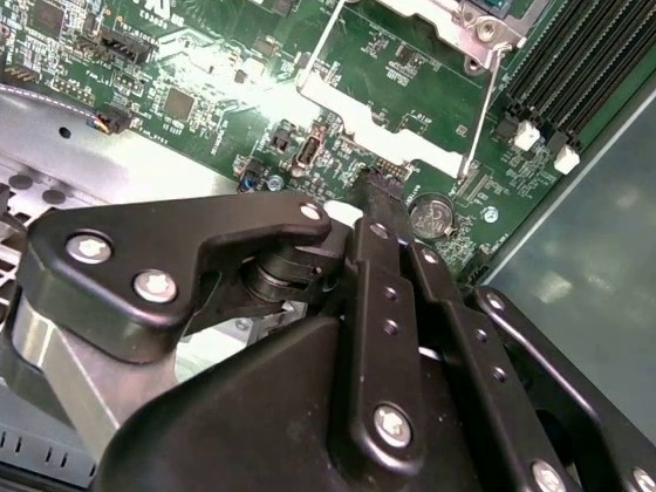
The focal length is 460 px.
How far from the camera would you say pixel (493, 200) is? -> Roughly 212 mm.
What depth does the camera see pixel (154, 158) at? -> Roughly 228 mm.
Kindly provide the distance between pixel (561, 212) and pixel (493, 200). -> Roughly 29 mm.
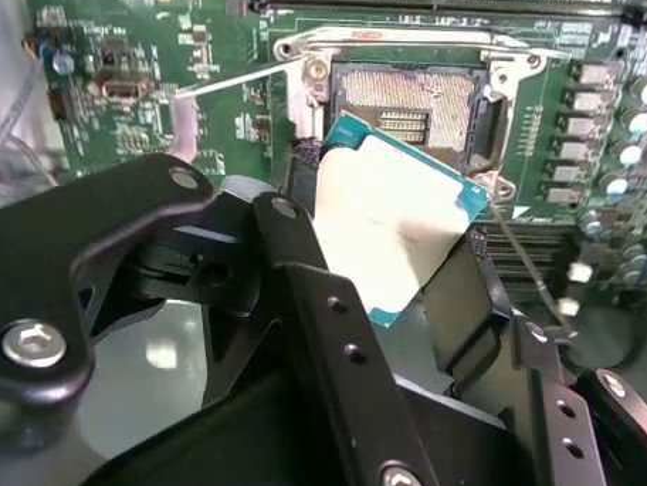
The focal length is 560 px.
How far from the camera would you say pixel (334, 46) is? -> Roughly 209 mm.
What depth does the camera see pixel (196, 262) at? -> Roughly 106 mm.
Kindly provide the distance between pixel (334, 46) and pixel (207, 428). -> Roughly 172 mm.
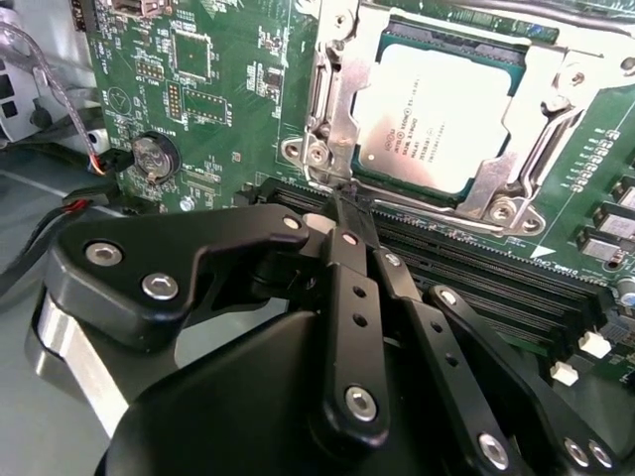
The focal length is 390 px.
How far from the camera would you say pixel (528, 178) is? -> Roughly 127 mm.
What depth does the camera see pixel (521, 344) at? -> Roughly 176 mm.
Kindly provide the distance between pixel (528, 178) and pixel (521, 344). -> Roughly 87 mm.
